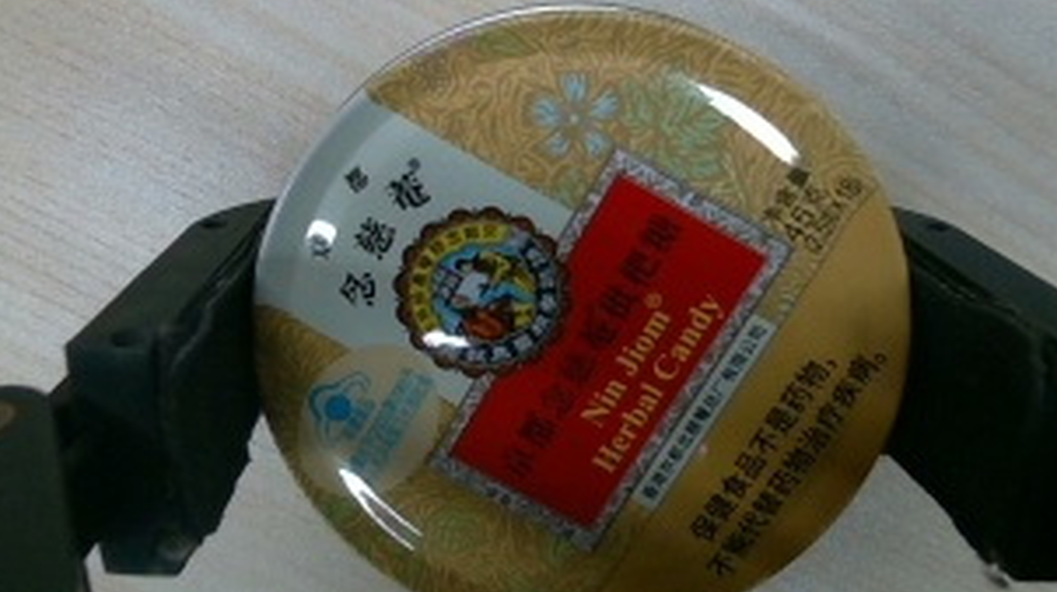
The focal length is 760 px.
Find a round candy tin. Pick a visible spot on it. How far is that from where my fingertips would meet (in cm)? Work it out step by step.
Where the fingertips would meet: pixel (552, 239), depth: about 11.2 cm
Round candy tin: pixel (582, 331), depth: about 7.1 cm
Forward = object depth - fingertip depth = 7.1 - 11.2 = -4.1 cm
Right of the fingertips: about 0.0 cm
Down from the fingertips: about 0.6 cm
Straight-line distance = sqrt(forward^2 + right^2 + down^2) = sqrt((-4.1)^2 + 0.0^2 + 0.6^2) = 4.1 cm
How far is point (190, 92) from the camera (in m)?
0.10
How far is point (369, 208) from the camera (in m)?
0.07
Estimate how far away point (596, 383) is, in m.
0.07
